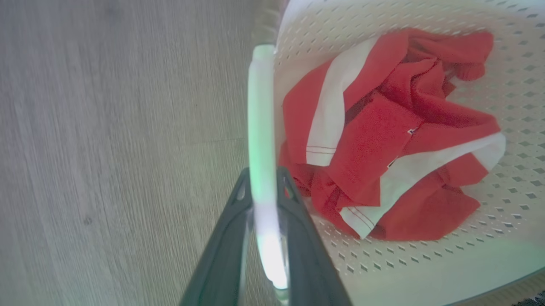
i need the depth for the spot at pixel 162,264 The camera is 27.5 centimetres from the spot at pixel 162,264.
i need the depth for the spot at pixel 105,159 The camera is 24.7 centimetres from the spot at pixel 105,159.
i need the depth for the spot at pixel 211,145 The camera is 26.2 centimetres from the spot at pixel 211,145.
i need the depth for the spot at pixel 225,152 The camera is 26.5 centimetres from the spot at pixel 225,152.
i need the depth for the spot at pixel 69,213 The camera is 25.1 centimetres from the spot at pixel 69,213.
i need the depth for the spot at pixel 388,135 The camera is 17.6 centimetres from the spot at pixel 388,135.
